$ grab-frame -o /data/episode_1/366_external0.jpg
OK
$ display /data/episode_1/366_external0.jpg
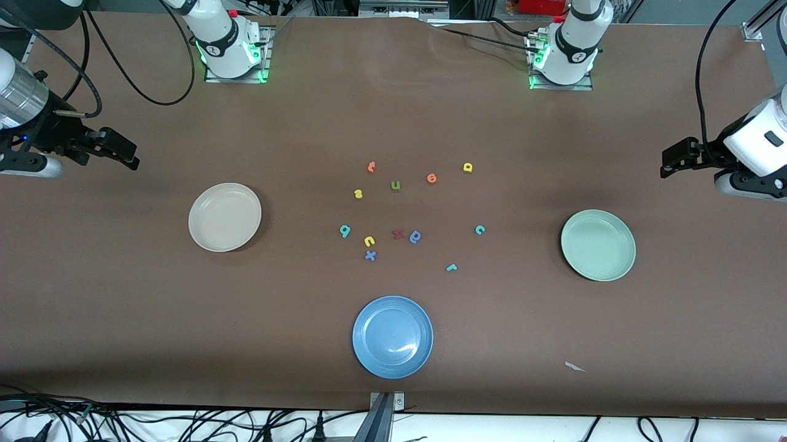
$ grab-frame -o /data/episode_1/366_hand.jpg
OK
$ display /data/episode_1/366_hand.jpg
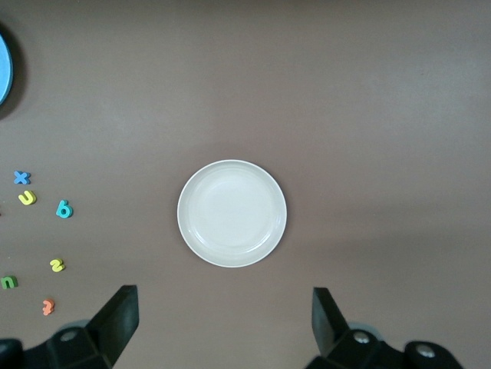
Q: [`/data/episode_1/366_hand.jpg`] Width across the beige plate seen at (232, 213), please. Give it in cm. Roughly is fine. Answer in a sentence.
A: The beige plate seen at (232, 213) is roughly 20cm across.
